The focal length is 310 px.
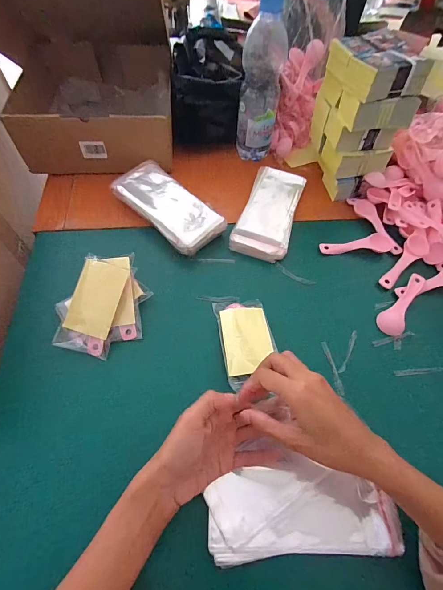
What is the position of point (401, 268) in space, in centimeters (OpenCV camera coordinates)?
(27.6, -4.0, 47.6)

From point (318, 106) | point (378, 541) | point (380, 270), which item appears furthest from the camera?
point (318, 106)

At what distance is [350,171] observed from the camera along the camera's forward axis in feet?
1.711

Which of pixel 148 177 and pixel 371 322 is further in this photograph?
pixel 148 177

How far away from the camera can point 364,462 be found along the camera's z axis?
241 millimetres

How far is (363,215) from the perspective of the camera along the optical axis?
1.726 ft

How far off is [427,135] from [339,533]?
59.1 centimetres

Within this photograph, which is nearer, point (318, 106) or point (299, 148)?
point (318, 106)

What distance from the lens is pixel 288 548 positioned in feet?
0.951

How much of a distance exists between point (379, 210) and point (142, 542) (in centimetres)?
56.2

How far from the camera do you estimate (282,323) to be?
0.421m

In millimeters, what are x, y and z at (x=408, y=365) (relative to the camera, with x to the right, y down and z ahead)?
(244, 92, 404)

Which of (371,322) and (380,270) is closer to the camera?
(371,322)

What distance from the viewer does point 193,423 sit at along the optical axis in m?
0.269

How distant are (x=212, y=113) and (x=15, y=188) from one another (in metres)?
0.376

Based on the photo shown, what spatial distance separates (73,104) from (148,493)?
28.03 inches

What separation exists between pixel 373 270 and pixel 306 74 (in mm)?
390

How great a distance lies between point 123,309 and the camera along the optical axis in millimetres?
393

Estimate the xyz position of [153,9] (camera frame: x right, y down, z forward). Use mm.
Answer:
(-135, -565, 604)

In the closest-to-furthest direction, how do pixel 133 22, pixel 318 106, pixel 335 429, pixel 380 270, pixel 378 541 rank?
pixel 335 429, pixel 378 541, pixel 380 270, pixel 318 106, pixel 133 22

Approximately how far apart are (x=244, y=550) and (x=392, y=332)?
316 millimetres

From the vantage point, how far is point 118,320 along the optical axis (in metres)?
0.390

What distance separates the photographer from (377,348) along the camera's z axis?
40.9 cm
